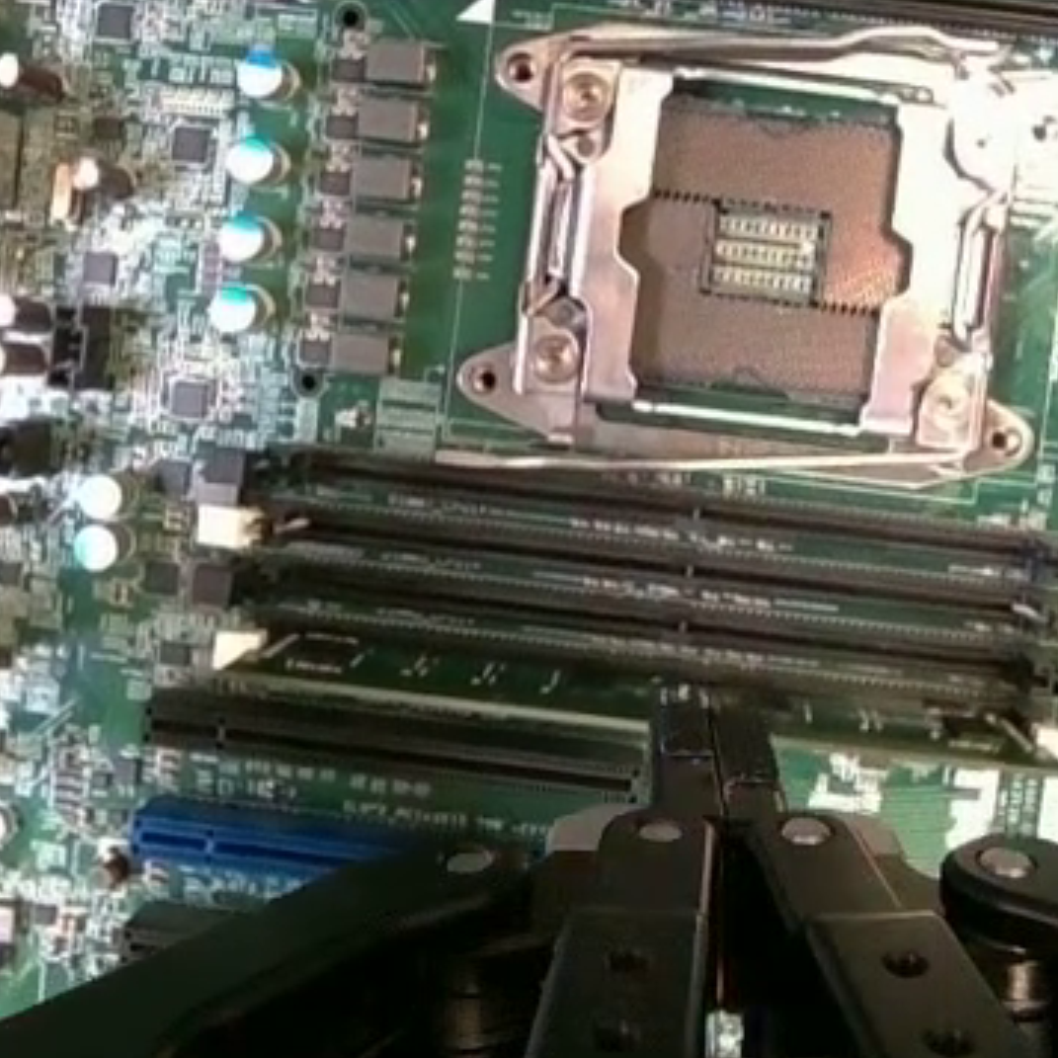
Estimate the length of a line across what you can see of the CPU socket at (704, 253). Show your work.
True size ~ 8.2 cm
Edge pixels: (529, 253), (1000, 253)
Apparent size = 1000 - 529 = 471 px
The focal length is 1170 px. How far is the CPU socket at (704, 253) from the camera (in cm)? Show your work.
Depth = focal length * true size / apparent size = 1170 * 8.2 / 471 = 20.4 cm
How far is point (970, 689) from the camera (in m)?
0.206
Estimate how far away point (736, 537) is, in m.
0.208
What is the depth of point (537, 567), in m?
0.209
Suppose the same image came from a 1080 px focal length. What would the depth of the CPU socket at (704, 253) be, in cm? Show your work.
Depth = focal length * true size / apparent size = 1080 * 8.2 / 471 = 18.8 cm
